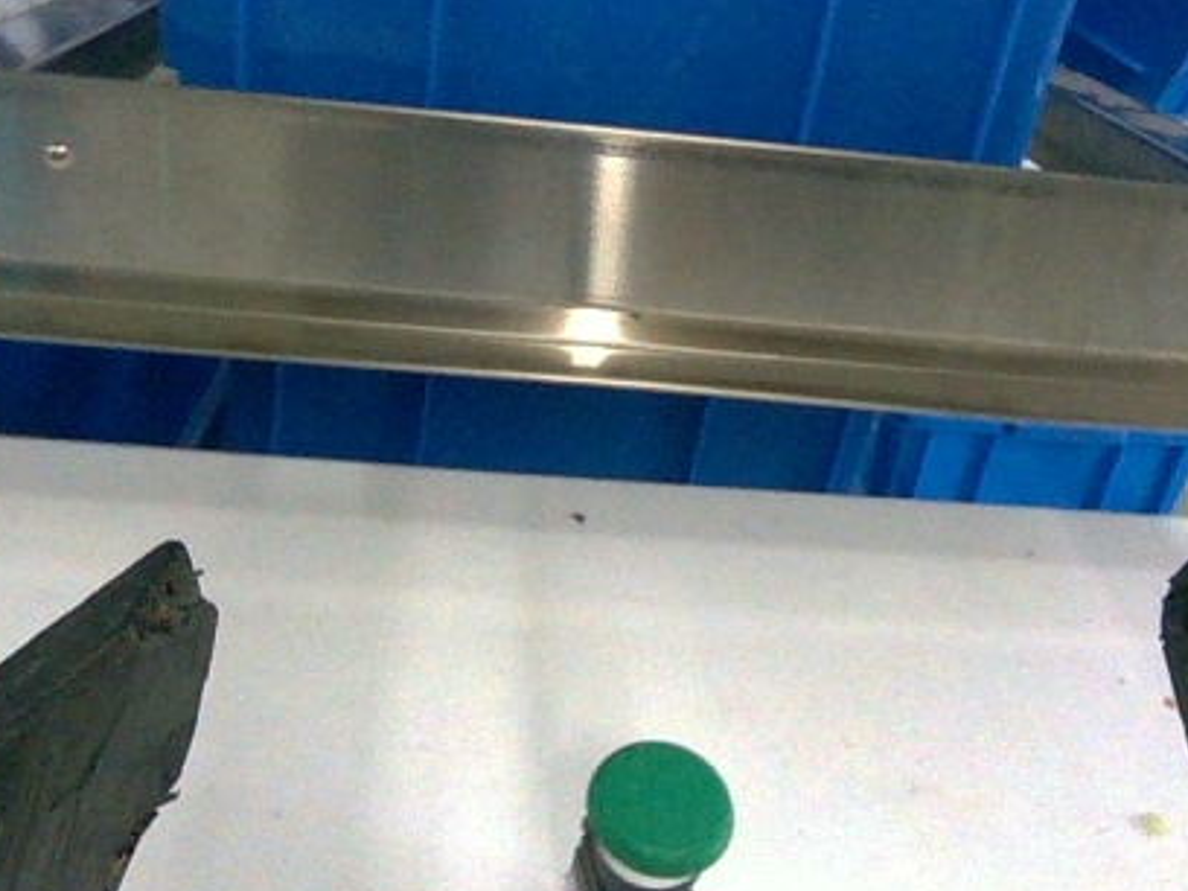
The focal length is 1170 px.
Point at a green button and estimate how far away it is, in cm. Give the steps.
Position in the image: (659, 808)
Endpoints: (589, 810), (732, 810)
Apparent span = 732 - 589 = 143 px
Actual span ~ 3.7 cm
Distance = focal length * actual span / apparent span = 1170 * 3.7 / 143 = 30.3 cm
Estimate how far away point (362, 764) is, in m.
0.383
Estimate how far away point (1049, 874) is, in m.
0.381
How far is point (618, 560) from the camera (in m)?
0.475
